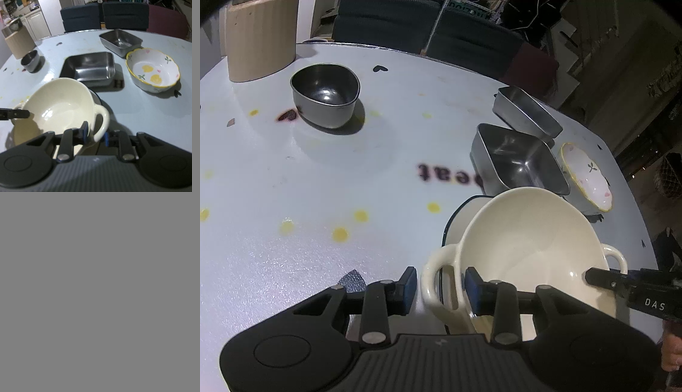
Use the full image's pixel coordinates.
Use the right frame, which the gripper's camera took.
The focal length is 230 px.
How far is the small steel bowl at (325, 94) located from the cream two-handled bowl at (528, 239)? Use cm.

31.5 cm.

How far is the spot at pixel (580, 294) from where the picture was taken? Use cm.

19.6 cm.

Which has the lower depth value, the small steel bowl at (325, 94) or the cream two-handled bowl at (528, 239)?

The cream two-handled bowl.

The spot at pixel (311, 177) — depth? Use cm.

20.1 cm.

